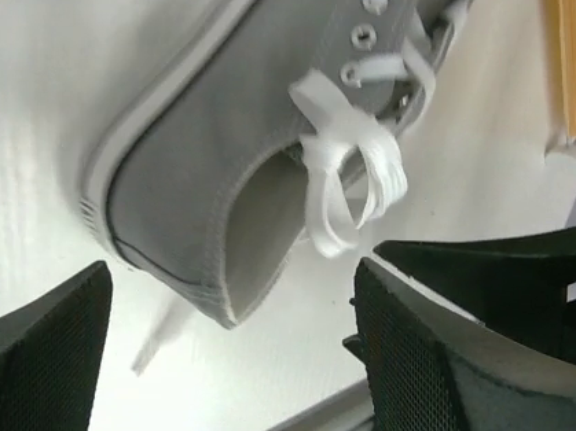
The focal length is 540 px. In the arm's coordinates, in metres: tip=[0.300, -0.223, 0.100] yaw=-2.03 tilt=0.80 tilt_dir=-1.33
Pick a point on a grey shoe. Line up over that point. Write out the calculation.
Grey shoe: at (338, 15)
Spot straight below the gripper: (123, 203)
Error right in the picture ≈ 0.085 m
Error up in the picture ≈ 0.062 m
Picture right, in the arm's axes = (cos(yaw), sin(yaw)) = (cos(-2.03), sin(-2.03)) = (-0.443, -0.896)
Picture up, in the arm's axes = (-sin(yaw), cos(yaw)) = (0.896, -0.443)
Move = error right × picture right + error up × picture up = 0.085 × (-0.443, -0.896) + 0.062 × (0.896, -0.443) = (0.018, -0.104) m
Target = tip + move = (0.300, -0.223) + (0.018, -0.104) = (0.318, -0.327) m
Distance to move = √(0.018² + (-0.104)²) = 0.106 m
Lined up already (within 0.02 m)? 0.106 ≥ 0.02, so no
